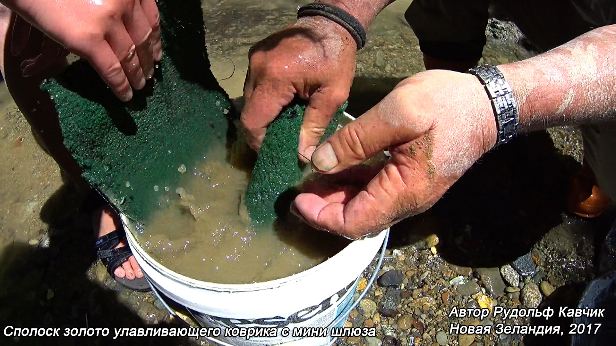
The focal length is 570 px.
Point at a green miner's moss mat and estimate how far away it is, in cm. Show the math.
Location: (280, 165)
Opposite edges: (255, 221), (305, 104)
Span in the image = sqrt((305 - 255)^2 + (221 - 104)^2) = 127 px
Actual span ≈ 15.0 cm
Depth = focal length * actual span / span in the image = 570 * 15.0 / 127 = 67.3 cm
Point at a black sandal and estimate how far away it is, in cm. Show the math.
Location: (109, 245)
Opposite edges: (87, 194), (134, 290)
Span in the image = sqrt((134 - 87)^2 + (290 - 194)^2) = 107 px
Actual span ≈ 15.9 cm
Depth = focal length * actual span / span in the image = 570 * 15.9 / 107 = 84.7 cm
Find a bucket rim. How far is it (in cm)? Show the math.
Location: (240, 287)
Opposite edges: (133, 253), (373, 255)
Span in the image = sqrt((373 - 133)^2 + (255 - 253)^2) = 240 px
Actual span ≈ 24.8 cm
Depth = focal length * actual span / span in the image = 570 * 24.8 / 240 = 58.9 cm
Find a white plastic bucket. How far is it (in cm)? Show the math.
Location: (270, 295)
Opposite edges: (158, 292), (377, 269)
Span in the image = sqrt((377 - 158)^2 + (292 - 269)^2) = 220 px
Actual span ≈ 23.5 cm
Depth = focal length * actual span / span in the image = 570 * 23.5 / 220 = 60.9 cm
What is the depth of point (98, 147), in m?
0.62
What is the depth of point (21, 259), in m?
0.94
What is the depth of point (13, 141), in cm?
111.2
